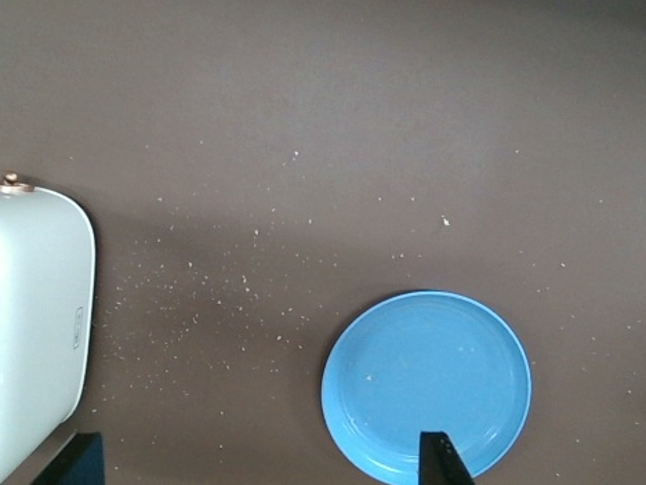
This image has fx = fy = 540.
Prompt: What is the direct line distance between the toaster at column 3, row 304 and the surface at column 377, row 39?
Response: My estimate is 372 mm.

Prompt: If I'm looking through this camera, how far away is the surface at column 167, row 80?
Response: 478 mm, roughly.

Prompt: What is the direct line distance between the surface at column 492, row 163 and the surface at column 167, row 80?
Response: That's roughly 309 mm.

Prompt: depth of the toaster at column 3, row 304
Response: About 343 mm.

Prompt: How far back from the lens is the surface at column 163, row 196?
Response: The camera is 493 mm from the surface at column 163, row 196.

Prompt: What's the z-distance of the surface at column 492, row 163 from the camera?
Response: Roughly 506 mm.

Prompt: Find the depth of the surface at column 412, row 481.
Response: It's 527 mm away.

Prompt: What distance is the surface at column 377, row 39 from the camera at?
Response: It's 484 mm away.

